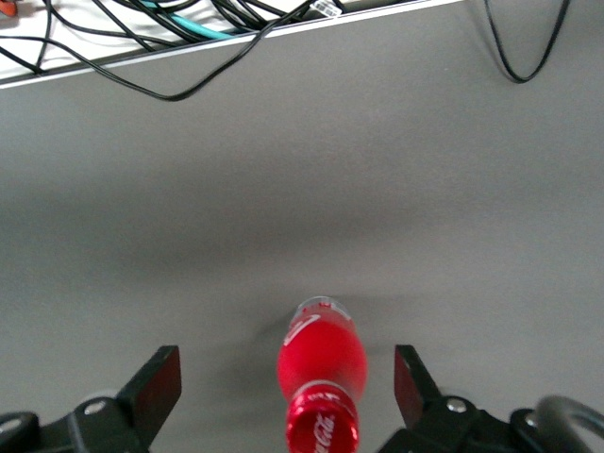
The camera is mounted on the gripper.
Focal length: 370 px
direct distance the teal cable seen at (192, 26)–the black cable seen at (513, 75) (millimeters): 280
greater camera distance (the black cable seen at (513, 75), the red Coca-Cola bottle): black cable
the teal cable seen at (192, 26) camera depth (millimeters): 314
